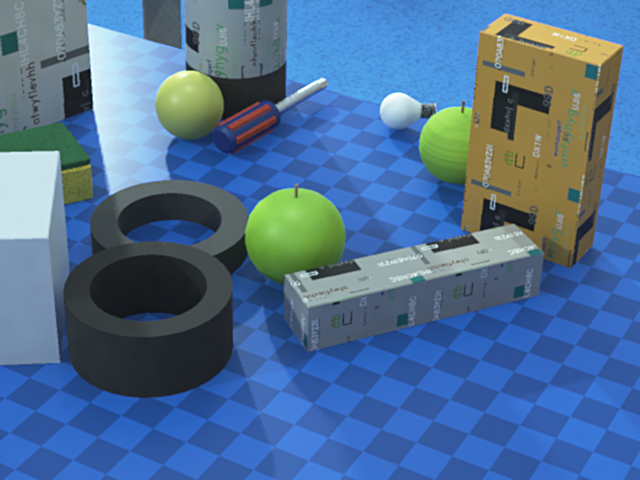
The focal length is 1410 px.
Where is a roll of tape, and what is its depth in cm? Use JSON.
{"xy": [149, 345], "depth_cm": 87.1}
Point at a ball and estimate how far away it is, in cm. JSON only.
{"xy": [189, 105], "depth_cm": 114.2}
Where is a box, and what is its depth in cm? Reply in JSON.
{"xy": [540, 134], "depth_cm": 99.2}
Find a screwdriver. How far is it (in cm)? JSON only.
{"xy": [258, 120], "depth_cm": 116.7}
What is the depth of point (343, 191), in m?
1.115
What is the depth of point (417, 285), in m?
0.946
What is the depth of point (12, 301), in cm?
89.0
